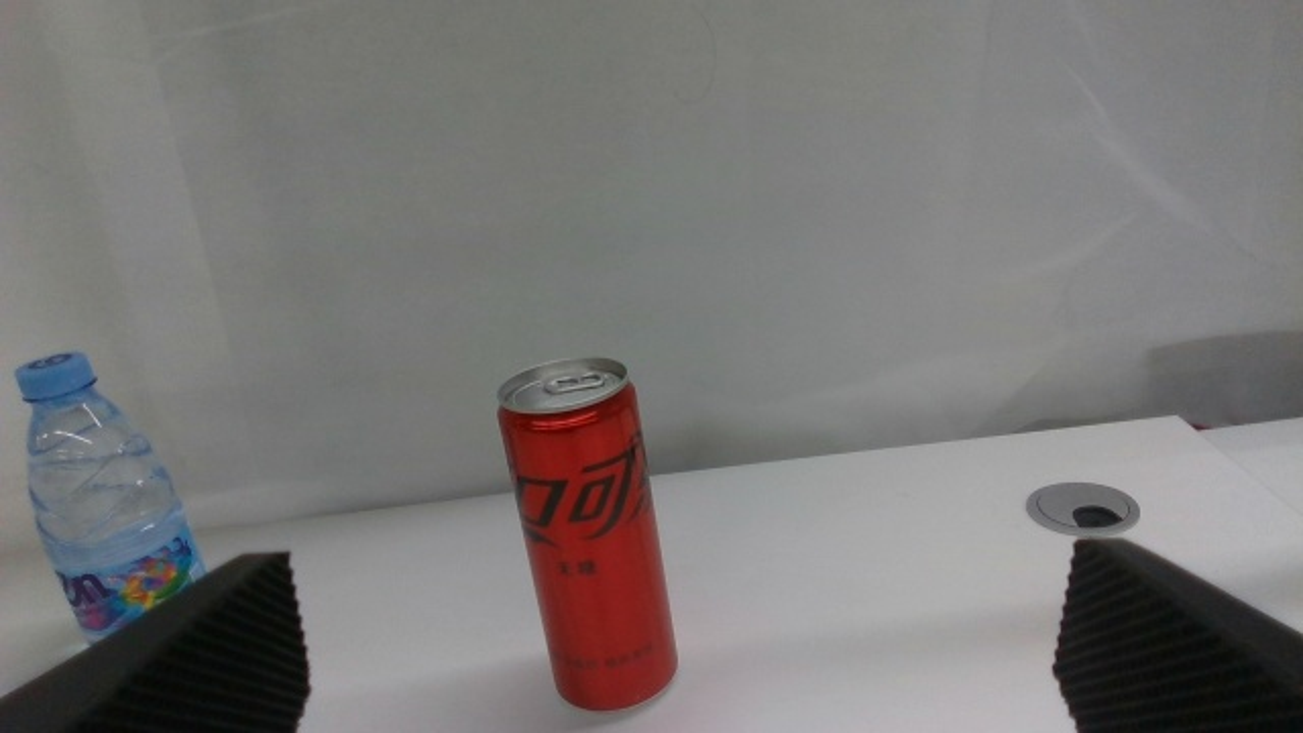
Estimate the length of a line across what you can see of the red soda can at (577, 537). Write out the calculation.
Actual size ≈ 5.4 cm
Edge pixels: (526, 547), (656, 522)
Apparent size = sqrt((656 - 526)^2 + (547 - 522)^2) = 132 px
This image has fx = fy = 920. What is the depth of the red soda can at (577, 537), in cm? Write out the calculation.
Depth = focal length * actual size / apparent size = 920 * 5.4 / 132 = 37.6 cm
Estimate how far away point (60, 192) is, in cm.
54.6
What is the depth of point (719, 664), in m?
0.418
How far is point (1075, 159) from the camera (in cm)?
58.2
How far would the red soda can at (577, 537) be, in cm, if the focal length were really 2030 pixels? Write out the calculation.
Depth = focal length * actual size / apparent size = 2030 * 5.4 / 132 = 83.0 cm
